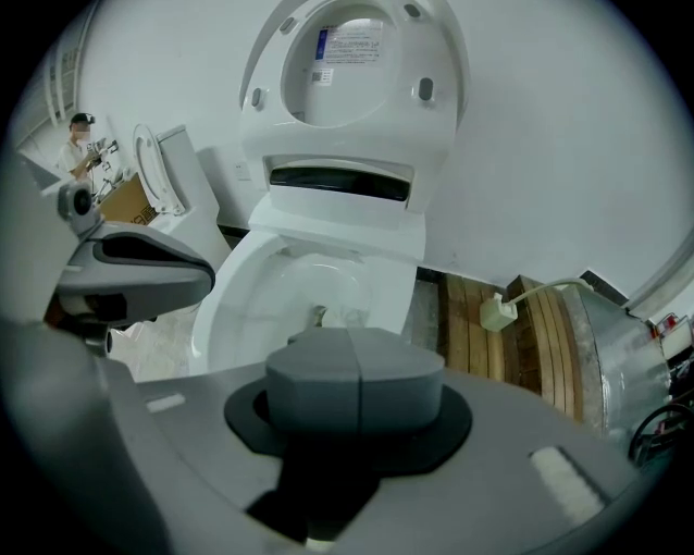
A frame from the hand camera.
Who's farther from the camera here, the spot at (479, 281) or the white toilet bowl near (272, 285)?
the spot at (479, 281)
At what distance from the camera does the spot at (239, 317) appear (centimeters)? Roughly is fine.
around 32 cm
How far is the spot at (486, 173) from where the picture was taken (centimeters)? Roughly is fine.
around 32 cm
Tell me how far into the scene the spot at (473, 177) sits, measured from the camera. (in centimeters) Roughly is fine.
around 35 cm
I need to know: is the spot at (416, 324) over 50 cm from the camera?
yes
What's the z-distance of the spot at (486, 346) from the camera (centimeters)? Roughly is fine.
around 46 cm
